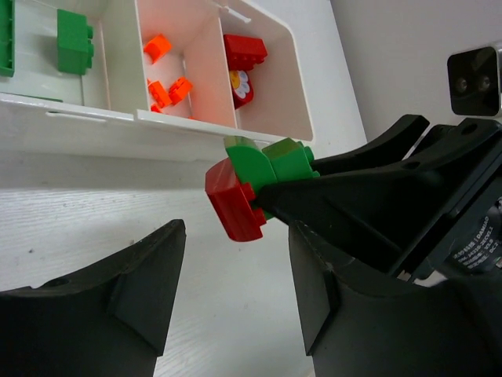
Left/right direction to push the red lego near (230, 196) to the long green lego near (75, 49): left.
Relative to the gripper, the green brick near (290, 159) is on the right.
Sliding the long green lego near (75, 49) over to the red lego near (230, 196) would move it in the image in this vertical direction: down.
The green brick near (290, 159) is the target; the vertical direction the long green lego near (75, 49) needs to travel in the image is down.
